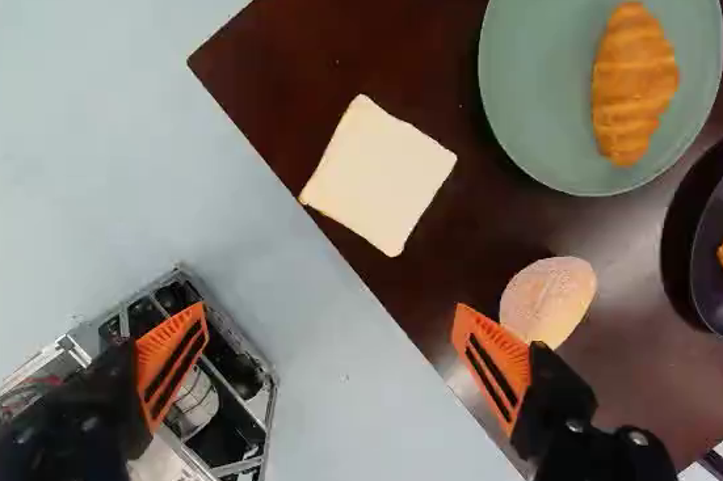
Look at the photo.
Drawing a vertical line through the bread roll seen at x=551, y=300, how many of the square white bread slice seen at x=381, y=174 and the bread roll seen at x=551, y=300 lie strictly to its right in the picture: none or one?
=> none
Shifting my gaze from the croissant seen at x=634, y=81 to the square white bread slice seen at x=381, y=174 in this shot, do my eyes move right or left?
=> left
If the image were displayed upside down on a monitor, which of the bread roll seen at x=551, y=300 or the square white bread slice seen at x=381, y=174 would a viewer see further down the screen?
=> the square white bread slice
